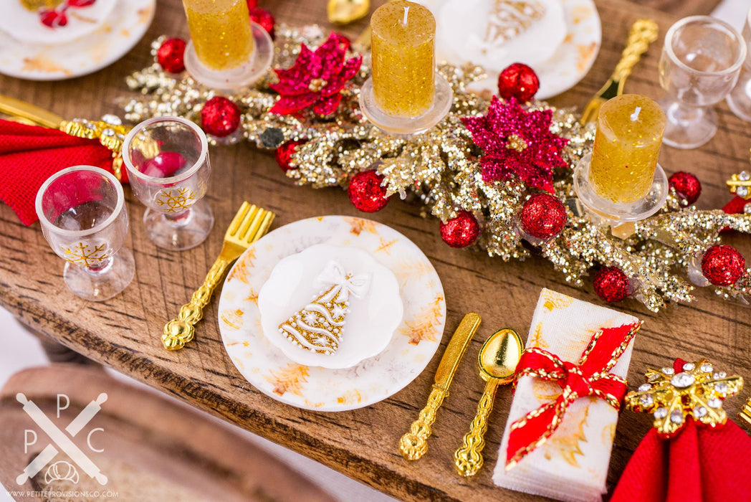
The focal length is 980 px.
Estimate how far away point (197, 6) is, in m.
0.111
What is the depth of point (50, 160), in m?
0.115
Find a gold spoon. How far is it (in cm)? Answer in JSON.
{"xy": [494, 376], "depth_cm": 10.3}
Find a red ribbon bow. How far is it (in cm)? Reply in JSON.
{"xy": [569, 384], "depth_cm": 9.7}
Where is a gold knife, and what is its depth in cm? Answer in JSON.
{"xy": [439, 389], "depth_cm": 10.4}
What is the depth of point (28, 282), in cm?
11.3
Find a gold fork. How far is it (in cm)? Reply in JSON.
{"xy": [231, 252], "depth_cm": 11.3}
